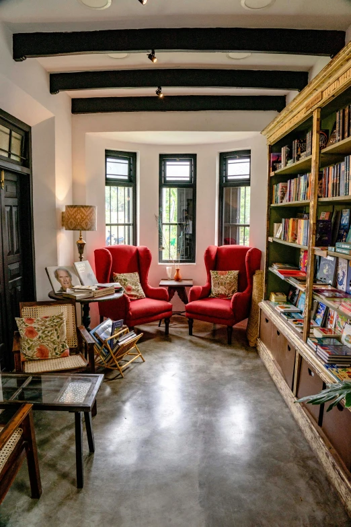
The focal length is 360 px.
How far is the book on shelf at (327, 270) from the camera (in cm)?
296.7
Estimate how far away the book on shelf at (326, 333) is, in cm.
285.9
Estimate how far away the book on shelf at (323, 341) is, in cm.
274.2
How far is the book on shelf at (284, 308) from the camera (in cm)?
381.5
